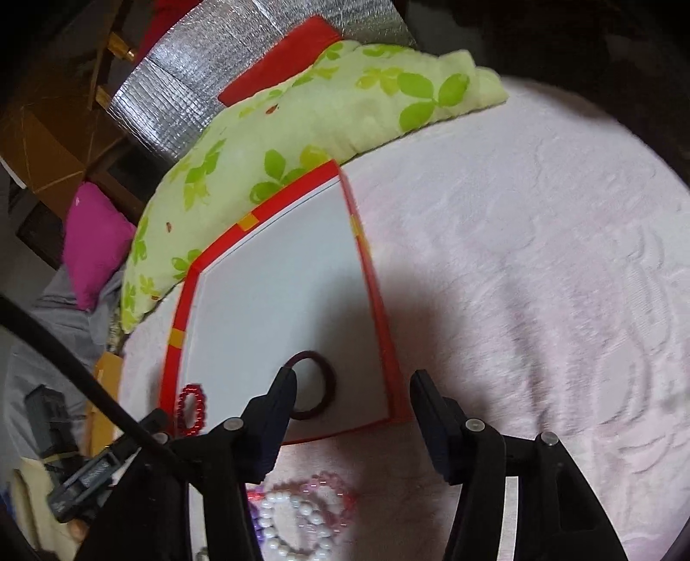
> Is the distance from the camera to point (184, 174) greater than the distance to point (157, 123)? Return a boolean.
False
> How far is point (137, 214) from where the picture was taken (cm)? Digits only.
68.2
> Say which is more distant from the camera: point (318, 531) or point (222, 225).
point (222, 225)
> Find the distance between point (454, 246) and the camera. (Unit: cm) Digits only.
18.0
